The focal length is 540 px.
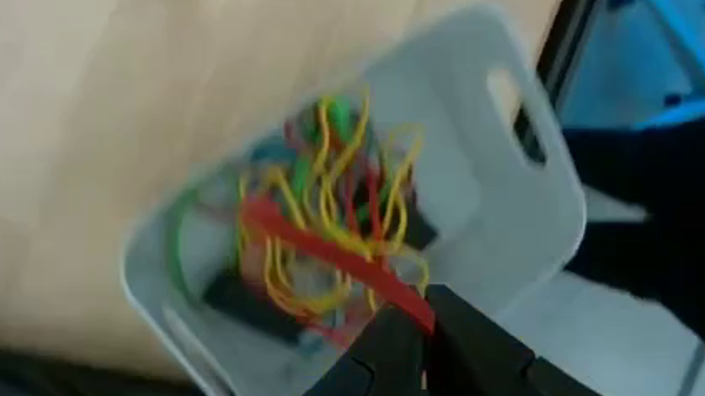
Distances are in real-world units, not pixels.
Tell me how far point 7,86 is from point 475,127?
0.763ft

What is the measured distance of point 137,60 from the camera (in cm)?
25.9

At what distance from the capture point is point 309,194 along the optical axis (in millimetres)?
291

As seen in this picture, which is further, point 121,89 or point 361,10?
point 361,10

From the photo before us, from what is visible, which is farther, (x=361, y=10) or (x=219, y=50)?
(x=361, y=10)

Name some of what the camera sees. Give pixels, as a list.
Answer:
- red rubber band (349, 266)

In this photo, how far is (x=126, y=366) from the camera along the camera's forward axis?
0.278 metres

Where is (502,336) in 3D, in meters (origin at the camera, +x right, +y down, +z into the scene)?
(0.022, 0.020, 0.079)

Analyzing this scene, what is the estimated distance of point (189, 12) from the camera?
26.4cm

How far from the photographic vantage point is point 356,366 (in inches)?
2.74

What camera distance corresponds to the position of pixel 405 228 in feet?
1.010

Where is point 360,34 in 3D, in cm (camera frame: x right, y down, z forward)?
(0.4, -9.0, 30.0)

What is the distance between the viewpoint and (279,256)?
0.941ft

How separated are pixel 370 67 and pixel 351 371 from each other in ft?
0.832

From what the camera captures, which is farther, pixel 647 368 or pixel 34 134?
pixel 647 368

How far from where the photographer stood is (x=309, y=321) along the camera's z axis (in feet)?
0.960

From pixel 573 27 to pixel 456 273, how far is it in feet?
0.597

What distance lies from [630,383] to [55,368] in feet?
5.540
